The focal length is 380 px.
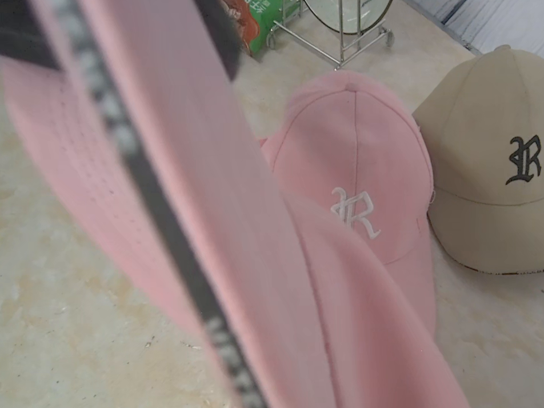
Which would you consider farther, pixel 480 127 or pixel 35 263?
pixel 35 263

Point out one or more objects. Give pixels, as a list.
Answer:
- white embroidered letter (351, 211)

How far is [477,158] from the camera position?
1.148 feet

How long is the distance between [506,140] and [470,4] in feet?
0.966

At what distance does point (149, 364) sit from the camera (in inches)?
13.22

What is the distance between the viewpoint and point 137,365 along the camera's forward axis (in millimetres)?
337

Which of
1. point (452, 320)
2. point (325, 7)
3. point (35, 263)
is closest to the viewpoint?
point (452, 320)

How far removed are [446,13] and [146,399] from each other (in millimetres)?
602

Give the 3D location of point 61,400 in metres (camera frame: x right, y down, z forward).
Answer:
(-0.168, 0.151, 0.329)

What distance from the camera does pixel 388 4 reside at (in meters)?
0.462

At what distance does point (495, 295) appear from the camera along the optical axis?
1.061 ft

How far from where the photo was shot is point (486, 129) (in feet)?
1.128

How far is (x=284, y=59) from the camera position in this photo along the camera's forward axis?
54.5 cm

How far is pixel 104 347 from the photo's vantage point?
0.351 m

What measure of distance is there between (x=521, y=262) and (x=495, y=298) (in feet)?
0.131

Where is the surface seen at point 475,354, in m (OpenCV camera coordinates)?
(0.178, 0.122, 0.296)

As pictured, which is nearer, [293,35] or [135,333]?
[135,333]
